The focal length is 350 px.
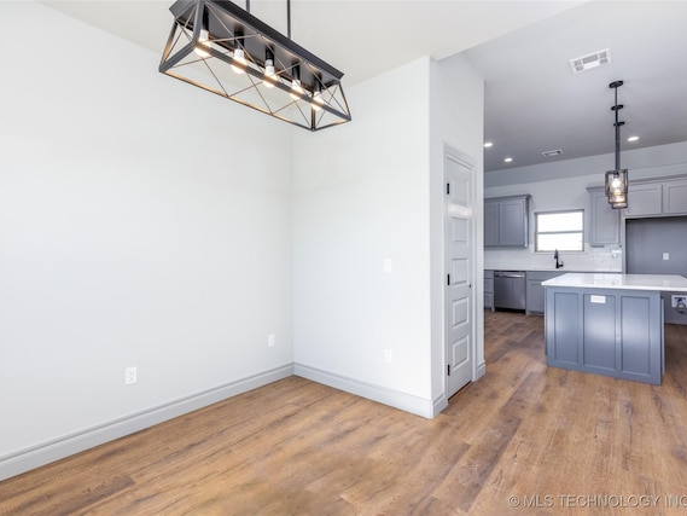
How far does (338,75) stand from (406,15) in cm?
82

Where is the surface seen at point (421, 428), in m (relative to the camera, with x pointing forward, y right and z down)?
(2.58, 0.58, 1.27)

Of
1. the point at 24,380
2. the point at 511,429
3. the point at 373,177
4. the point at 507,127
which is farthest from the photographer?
the point at 507,127

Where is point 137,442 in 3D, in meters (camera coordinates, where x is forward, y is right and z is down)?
(2.41, -1.44, 1.29)

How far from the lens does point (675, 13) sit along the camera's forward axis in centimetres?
269

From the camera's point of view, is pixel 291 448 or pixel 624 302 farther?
pixel 624 302

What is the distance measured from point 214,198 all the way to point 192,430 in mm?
1868

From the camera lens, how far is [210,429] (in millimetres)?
2598

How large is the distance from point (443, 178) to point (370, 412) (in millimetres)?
2046

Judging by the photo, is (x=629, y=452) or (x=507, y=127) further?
(x=507, y=127)

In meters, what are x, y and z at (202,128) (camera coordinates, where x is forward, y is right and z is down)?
(2.95, -1.21, -1.11)

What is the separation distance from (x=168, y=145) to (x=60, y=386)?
1.85m

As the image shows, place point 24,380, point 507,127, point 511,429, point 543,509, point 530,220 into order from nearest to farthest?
point 543,509 < point 24,380 < point 511,429 < point 507,127 < point 530,220

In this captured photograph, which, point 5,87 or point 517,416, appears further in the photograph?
point 517,416

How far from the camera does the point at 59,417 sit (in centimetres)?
223

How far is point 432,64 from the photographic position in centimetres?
277

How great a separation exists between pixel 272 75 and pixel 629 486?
2.92 metres

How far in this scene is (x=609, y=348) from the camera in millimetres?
3583

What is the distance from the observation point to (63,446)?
87.7 inches

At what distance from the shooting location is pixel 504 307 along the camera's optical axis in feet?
24.2

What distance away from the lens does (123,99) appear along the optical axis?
8.23ft

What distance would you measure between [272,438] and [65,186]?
219 centimetres

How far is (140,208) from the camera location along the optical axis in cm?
259
